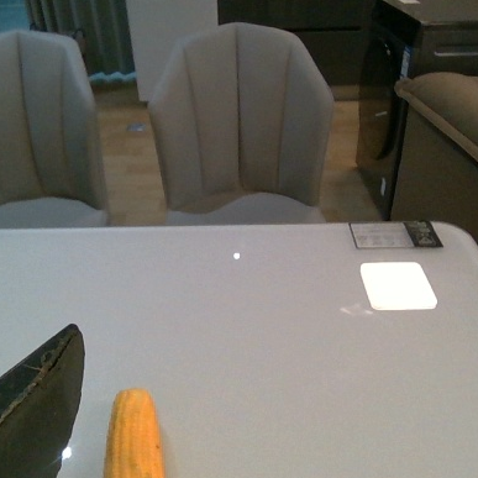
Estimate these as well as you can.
(1) How distant is the corn from the gripper fingertips?
A) 548 millimetres
B) 218 millimetres
C) 346 millimetres
Solution: C
